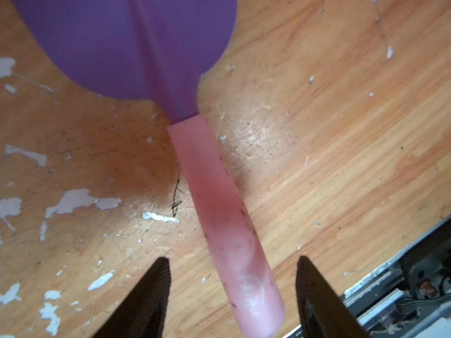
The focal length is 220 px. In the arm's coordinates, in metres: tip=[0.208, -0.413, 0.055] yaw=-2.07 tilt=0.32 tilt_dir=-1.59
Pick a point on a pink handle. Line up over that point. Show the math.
Pink handle: at (242, 265)
Spot straight below the gripper: (229, 268)
Offset right in the picture ≈ 0.006 m
Offset up in the picture ≈ 0.002 m
Picture right, in the arm's axes = (cos(yaw), sin(yaw)) = (cos(-2.07), sin(-2.07)) = (-0.479, -0.878)
Picture up, in the arm's axes = (-sin(yaw), cos(yaw)) = (0.878, -0.479)
Move = offset right × picture right + offset up × picture up = 0.006 × (-0.479, -0.878) + 0.002 × (0.878, -0.479) = (-0.001, -0.006) m
Target = tip + move = (0.208, -0.413) + (-0.001, -0.006) = (0.207, -0.419) m
Distance to move = √((-0.001)² + (-0.006)²) = 0.006 m
Lined up before the move (within 0.02 m)? 0.006 < 0.02, so yes
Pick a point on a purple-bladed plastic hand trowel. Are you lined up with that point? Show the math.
Purple-bladed plastic hand trowel: at (134, 38)
Spot straight below the gripper: (229, 268)
Offset right in the picture ≈ -0.029 m
Offset up in the picture ≈ 0.087 m
Picture right, in the arm's axes = (cos(yaw), sin(yaw)) = (cos(-2.07), sin(-2.07)) = (-0.479, -0.878)
Picture up, in the arm's axes = (-sin(yaw), cos(yaw)) = (0.878, -0.479)
Move = offset right × picture right + offset up × picture up = -0.029 × (-0.479, -0.878) + 0.087 × (0.878, -0.479) = (0.090, -0.016) m
Target = tip + move = (0.208, -0.413) + (0.090, -0.016) = (0.298, -0.429) m
Distance to move = √(0.090² + (-0.016)²) = 0.091 m
Lined up (within 0.02 m)? 0.091 ≥ 0.02, so no
